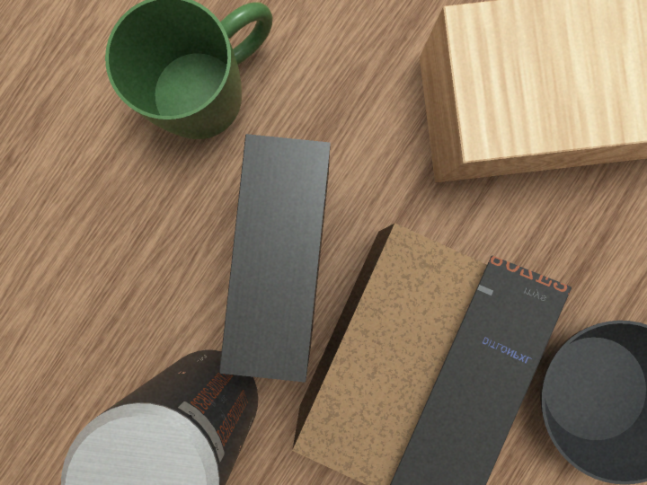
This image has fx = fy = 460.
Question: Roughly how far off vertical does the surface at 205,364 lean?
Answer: approximately 0 deg

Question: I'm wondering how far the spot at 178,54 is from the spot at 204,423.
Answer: approximately 23.9 cm

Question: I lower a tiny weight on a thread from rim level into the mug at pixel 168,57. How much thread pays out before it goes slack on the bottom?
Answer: approximately 5.8 cm

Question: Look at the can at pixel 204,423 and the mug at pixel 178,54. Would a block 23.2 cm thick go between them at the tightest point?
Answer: nope

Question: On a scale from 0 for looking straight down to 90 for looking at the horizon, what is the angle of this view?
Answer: approximately 2 deg

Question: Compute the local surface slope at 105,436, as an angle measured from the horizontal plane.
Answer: approximately 0 deg

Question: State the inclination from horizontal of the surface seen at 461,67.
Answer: approximately 0 deg

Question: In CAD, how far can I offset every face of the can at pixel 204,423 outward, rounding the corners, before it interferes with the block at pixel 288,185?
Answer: approximately 1.3 cm

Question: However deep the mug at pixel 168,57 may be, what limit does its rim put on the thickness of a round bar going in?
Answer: approximately 6.6 cm

